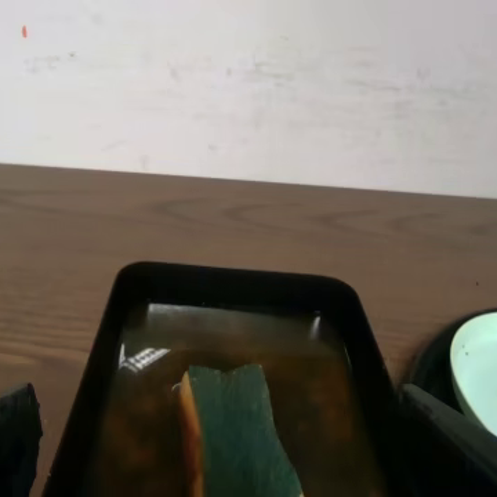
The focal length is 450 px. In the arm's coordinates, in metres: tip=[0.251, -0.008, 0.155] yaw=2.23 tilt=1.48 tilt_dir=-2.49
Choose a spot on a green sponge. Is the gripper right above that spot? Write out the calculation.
Green sponge: at (240, 467)
Spot straight below the gripper: below the image
Offset right in the image: about 0.027 m
Offset up in the image: about 0.074 m
Image right, in the arm's axes = (cos(yaw), sin(yaw)) = (cos(2.23), sin(2.23)) = (-0.612, 0.790)
Image up, in the arm's axes = (-sin(yaw), cos(yaw)) = (-0.790, -0.612)
Move = offset right * image right + offset up * image up = 0.027 * (-0.612, 0.790) + 0.074 * (-0.790, -0.612) = (-0.075, -0.024) m
Goal = tip + move = (0.251, -0.008) + (-0.075, -0.024) = (0.176, -0.032) m
Length of the move = sqrt((-0.075)^2 + (-0.024)^2) = 0.079 m
Lined up (within 0.02 m)? 0.079 >= 0.02, so no
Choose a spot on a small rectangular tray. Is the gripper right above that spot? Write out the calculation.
Small rectangular tray: at (216, 318)
Spot straight below the gripper: below the image
Offset right in the image: about 0.016 m
Offset up in the image: about 0.220 m
Image right, in the arm's axes = (cos(yaw), sin(yaw)) = (cos(2.23), sin(2.23)) = (-0.612, 0.790)
Image up, in the arm's axes = (-sin(yaw), cos(yaw)) = (-0.790, -0.612)
Move = offset right * image right + offset up * image up = 0.016 * (-0.612, 0.790) + 0.220 * (-0.790, -0.612) = (-0.184, -0.122) m
Goal = tip + move = (0.251, -0.008) + (-0.184, -0.122) = (0.067, -0.130) m
Length of the move = sqrt((-0.184)^2 + (-0.122)^2) = 0.221 m
Lined up (within 0.02 m)? 0.221 >= 0.02, so no
